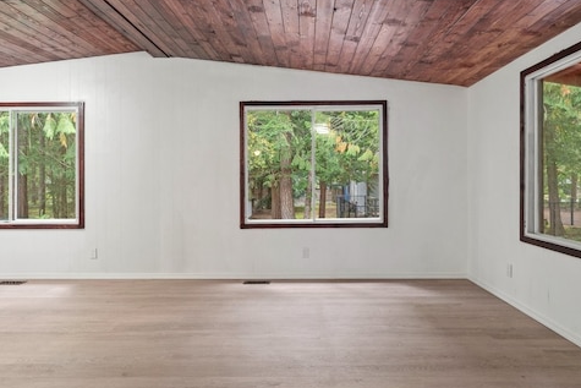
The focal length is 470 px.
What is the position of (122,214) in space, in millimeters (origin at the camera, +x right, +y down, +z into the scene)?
(-2055, 256, 5880)

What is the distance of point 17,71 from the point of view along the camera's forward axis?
598 cm

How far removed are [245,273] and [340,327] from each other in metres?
2.25

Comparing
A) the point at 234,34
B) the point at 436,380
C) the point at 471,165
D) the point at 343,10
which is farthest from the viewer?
the point at 471,165

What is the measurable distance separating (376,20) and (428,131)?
2.36 m

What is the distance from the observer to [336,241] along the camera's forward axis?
5.79 m

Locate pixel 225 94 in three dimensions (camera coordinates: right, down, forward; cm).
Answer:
(-79, -122, 585)

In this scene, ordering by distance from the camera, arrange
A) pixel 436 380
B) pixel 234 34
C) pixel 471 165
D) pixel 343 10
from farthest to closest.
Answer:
pixel 471 165, pixel 234 34, pixel 343 10, pixel 436 380

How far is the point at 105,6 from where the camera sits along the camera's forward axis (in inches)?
158

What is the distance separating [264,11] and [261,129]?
2.20 meters

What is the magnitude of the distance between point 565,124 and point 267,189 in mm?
3367

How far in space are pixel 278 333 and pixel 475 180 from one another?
3.18 metres

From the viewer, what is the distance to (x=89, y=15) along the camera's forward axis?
4426mm

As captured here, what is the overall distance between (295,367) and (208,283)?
2799mm

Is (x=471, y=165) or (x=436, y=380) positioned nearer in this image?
(x=436, y=380)

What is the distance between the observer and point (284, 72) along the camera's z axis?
5.81 meters

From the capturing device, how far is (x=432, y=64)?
15.8 feet

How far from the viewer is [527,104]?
4.24 m

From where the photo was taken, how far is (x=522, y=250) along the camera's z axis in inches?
170

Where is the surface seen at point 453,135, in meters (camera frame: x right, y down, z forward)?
(2.01, -0.72, 5.71)

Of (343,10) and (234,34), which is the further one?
(234,34)

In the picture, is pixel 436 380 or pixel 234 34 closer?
pixel 436 380

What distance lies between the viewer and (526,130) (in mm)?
4244
